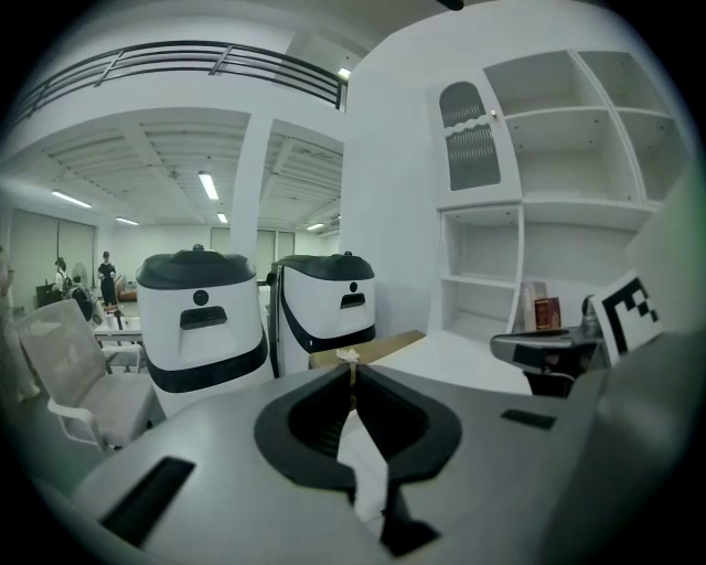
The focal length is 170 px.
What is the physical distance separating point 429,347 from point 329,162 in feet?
9.315

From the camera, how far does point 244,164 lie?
1077 mm

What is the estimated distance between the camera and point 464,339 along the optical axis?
1.899ft

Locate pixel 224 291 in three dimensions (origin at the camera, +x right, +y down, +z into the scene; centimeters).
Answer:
(-47.7, 3.7, 53.4)

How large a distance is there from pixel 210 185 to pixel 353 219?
2.806 metres

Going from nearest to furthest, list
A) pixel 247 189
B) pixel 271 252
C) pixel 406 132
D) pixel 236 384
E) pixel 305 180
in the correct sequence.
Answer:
1. pixel 236 384
2. pixel 406 132
3. pixel 247 189
4. pixel 305 180
5. pixel 271 252

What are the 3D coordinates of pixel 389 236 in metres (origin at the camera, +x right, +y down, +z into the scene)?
(0.266, -0.319, 1.132)

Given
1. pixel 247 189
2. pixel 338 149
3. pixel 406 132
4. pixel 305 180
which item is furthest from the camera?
pixel 305 180

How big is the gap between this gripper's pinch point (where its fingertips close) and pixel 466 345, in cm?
62.2

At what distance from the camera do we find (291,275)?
0.838 metres

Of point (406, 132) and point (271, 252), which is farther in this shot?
point (271, 252)

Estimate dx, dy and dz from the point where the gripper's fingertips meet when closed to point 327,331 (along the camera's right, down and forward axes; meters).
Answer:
(-0.131, 0.192, 0.687)

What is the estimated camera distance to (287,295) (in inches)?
33.89

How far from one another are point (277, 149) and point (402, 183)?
2.063 metres

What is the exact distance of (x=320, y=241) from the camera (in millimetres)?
4920

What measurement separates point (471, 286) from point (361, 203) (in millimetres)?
1104

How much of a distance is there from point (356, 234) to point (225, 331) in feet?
4.007

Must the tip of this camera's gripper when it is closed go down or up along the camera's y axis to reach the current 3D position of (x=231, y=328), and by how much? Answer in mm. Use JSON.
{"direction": "down", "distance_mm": 129}

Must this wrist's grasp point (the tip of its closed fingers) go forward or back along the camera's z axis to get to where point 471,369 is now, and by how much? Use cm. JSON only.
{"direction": "forward", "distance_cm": 29.2}

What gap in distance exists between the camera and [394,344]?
0.731m

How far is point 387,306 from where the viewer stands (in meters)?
1.171

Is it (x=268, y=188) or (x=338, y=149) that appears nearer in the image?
(x=338, y=149)

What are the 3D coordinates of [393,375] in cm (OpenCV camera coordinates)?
(2.4, 5.4, 8.7)

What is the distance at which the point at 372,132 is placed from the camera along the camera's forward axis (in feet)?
3.927

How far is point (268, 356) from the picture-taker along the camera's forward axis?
74.4 cm

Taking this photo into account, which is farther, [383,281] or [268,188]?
[268,188]

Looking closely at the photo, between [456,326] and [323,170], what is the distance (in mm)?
2953
